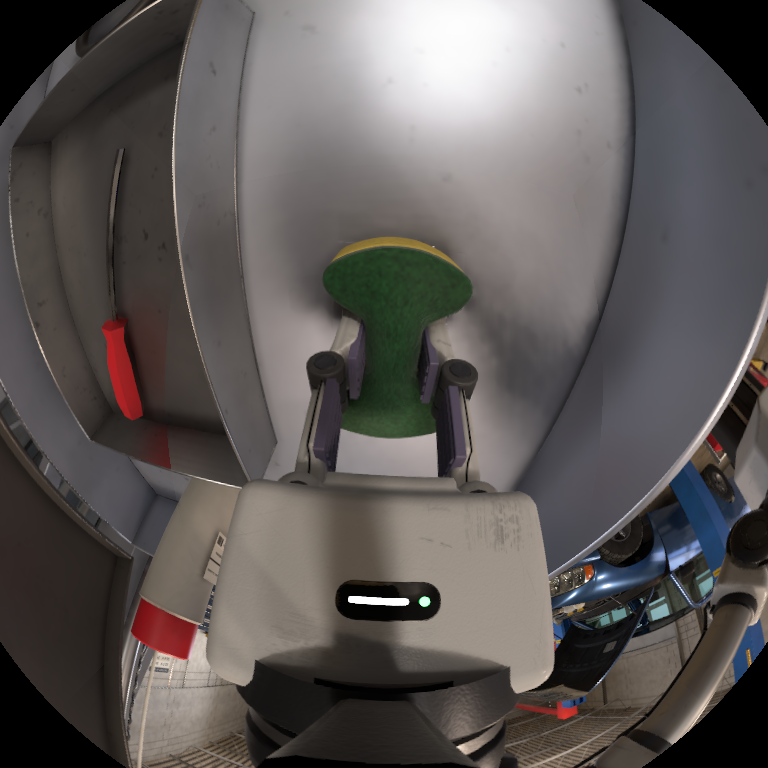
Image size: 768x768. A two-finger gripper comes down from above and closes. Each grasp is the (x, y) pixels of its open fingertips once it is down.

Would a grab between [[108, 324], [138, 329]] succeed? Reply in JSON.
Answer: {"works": true}

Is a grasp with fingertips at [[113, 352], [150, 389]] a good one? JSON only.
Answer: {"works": true}

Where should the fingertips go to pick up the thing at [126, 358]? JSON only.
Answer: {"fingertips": [[108, 312], [133, 316]]}

